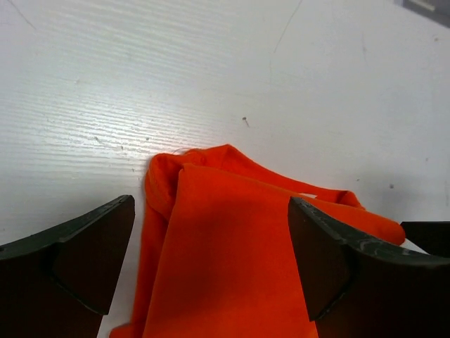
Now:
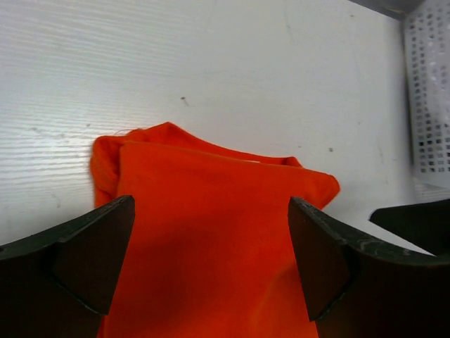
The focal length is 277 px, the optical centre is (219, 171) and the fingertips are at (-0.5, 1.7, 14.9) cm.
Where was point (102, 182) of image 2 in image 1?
[155, 201]
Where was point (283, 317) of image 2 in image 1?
out of view
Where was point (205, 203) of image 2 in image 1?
[256, 235]
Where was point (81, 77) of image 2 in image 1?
[147, 89]
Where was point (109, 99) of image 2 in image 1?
[171, 114]
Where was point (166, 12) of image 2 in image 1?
[238, 27]
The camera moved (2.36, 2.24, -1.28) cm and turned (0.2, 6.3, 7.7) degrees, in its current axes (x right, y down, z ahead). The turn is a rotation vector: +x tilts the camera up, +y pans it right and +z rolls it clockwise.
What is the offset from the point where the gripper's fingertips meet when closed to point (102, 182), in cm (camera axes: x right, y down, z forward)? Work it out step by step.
Match in image 1: (155, 201)
Lens distortion: small
Without the rotation = (155, 201) rotated by (-0.2, -6.3, -7.7) degrees = (127, 214)
Disparity in y = 214 - 182 = 32 px
Pixels from centre = 214 - 171 = 43 px
Depth = (focal length × move down - pixels from centre × move ahead) / disparity = (277 × 2.24 - 43 × (-1.28)) / 32 = (620.48 - (-55.04)) / 32 = 675.52 / 32 = 21.1 cm
Right of the camera = (x - centre x) × depth / focal length = (102 - 219) × 21.1 / 277 = -8.9 cm
Down from the camera = (y - centre y) × depth / focal length = (182 - 171) × 21.1 / 277 = 0.8 cm
From the fingertips = (right, down, depth) - fingertips = (-8.9, 0.8, 21.1) - (-0.5, 1.7, 14.9) = (-8.4, -0.9, 6.2) cm
Would the fingertips close on that exact spot? no
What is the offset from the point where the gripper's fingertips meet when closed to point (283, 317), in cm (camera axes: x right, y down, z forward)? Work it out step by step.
Match in image 1: out of view, so can't triangulate
Estimated depth ≈ 25.7 cm
Right of the camera ≈ 5.9 cm
Down from the camera ≈ 13.7 cm
From the fingertips = (right, down, depth) - fingertips = (5.9, 13.7, 25.7) - (-0.5, 1.7, 14.9) = (6.4, 12.0, 10.8) cm
Would the fingertips close on that exact spot? no
